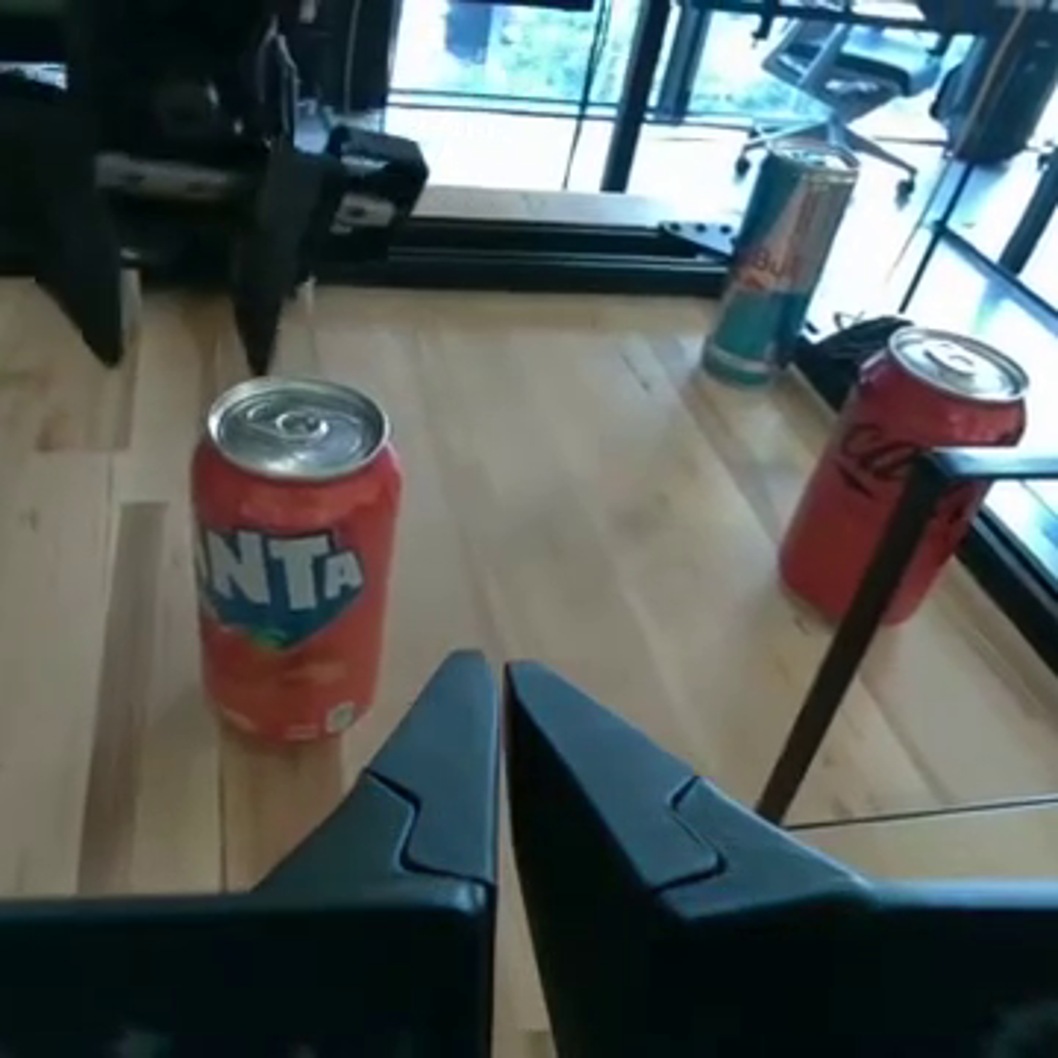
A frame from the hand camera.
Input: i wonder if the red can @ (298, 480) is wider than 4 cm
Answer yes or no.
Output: yes
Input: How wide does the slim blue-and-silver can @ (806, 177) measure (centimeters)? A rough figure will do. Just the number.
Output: 5
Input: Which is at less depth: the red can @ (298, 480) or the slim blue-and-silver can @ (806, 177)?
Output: red can
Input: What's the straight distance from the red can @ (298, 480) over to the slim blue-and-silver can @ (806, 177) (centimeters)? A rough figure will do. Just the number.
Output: 38
